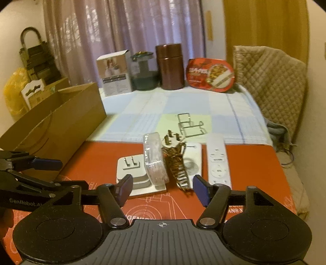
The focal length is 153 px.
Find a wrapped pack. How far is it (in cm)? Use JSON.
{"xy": [153, 159], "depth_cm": 23.5}
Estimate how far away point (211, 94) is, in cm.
54.1
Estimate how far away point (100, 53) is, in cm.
138.6
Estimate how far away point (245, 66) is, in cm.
52.6
